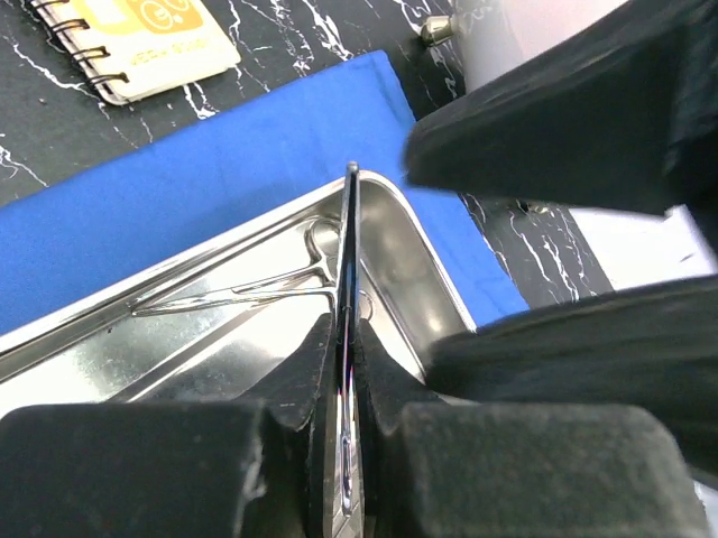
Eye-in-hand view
distance camera to the slender steel instrument at <349, 247> (metres) = 0.120
range delta the blue wrap at <168, 191> minus pixel <465, 184> (metres) = 0.092
dist the blue wrap at <168, 191> to the slender steel instrument at <349, 247> (metres) = 0.111
